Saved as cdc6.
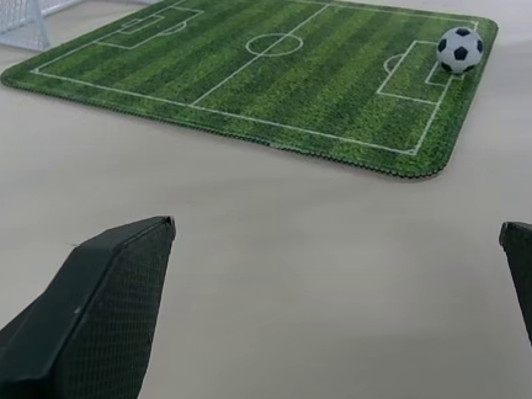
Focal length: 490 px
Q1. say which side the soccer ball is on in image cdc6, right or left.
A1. Right.

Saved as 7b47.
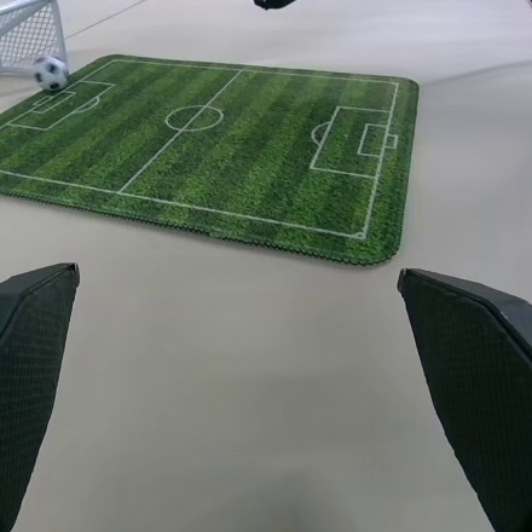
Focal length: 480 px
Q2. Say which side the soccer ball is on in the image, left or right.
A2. Left.

